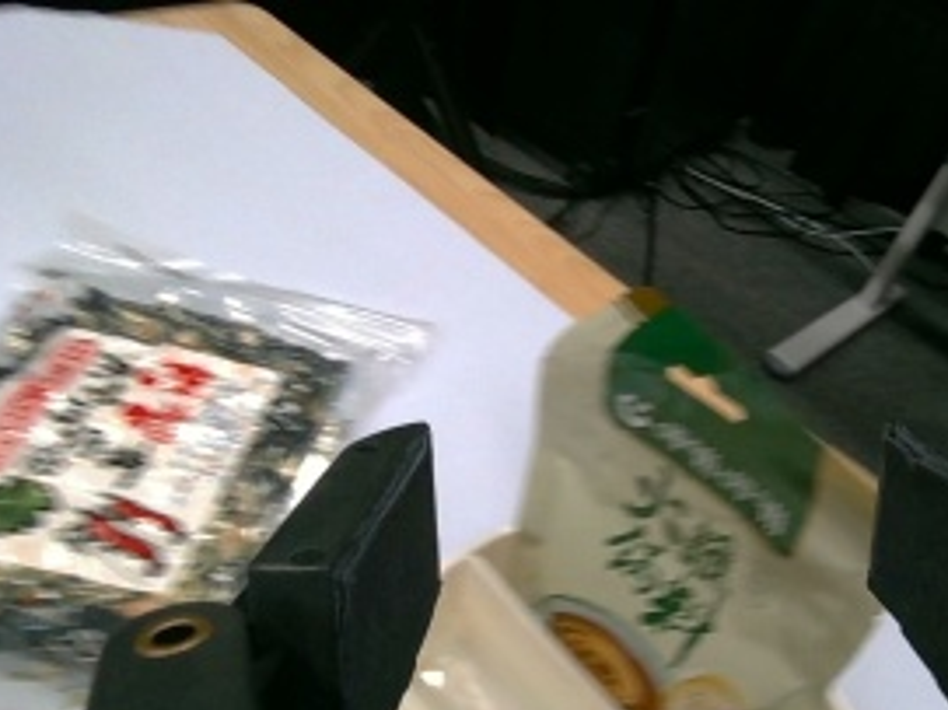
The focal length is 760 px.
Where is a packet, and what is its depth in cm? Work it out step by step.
Location: (687, 568)
Endpoints: (543, 394), (830, 681)
Apparent size = sqrt((830 - 543)^2 + (681 - 394)^2) = 406 px
Physical size ≈ 12.4 cm
Depth = focal length * physical size / apparent size = 760 * 12.4 / 406 = 23.2 cm
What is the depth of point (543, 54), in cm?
159.2
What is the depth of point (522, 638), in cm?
26.6
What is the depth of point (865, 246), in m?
1.926
